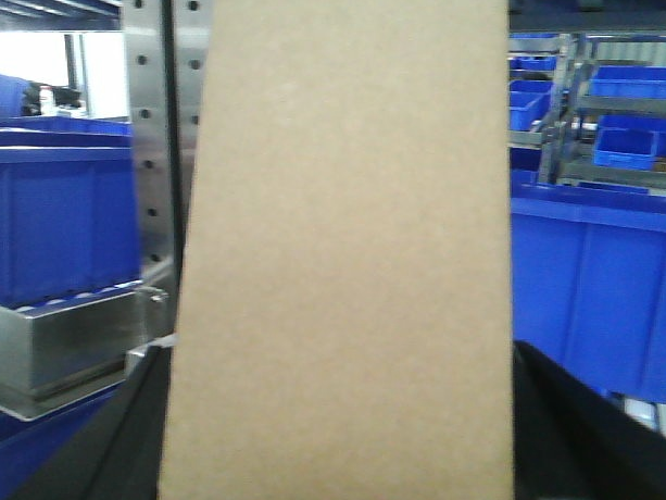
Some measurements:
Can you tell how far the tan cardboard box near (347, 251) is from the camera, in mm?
about 78 millimetres
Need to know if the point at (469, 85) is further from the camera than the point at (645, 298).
no
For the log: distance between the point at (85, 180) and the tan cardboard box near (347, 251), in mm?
about 615 millimetres
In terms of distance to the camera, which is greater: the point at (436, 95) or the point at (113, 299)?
the point at (113, 299)
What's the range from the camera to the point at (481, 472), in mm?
about 74 millimetres
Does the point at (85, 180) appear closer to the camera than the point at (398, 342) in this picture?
no
